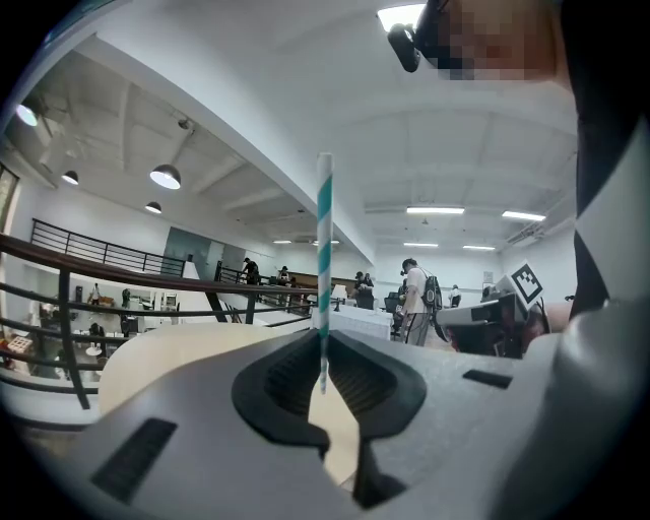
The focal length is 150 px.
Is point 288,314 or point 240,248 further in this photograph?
point 240,248

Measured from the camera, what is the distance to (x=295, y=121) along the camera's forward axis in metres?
1.477

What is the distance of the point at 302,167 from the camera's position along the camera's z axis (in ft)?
5.522

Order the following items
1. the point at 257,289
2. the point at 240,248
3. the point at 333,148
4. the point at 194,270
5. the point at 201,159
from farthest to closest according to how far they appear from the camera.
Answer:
the point at 240,248 → the point at 194,270 → the point at 201,159 → the point at 333,148 → the point at 257,289

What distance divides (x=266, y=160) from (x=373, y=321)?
6.579ft

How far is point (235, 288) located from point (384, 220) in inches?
196.18

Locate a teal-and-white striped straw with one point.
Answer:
(323,245)

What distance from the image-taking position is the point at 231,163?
308.8 cm

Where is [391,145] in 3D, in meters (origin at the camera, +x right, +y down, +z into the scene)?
(1.213, -2.016, 2.275)

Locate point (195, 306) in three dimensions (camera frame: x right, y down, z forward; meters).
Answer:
(-3.662, 1.396, 3.504)

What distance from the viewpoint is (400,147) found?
2.273 meters

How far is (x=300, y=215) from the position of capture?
18.118ft

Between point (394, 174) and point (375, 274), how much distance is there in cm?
425.4

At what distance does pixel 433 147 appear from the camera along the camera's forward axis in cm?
205.2

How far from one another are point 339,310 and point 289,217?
4.633 metres

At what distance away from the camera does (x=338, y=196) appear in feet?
9.066

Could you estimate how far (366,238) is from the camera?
4841 mm

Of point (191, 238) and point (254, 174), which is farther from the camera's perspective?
point (191, 238)
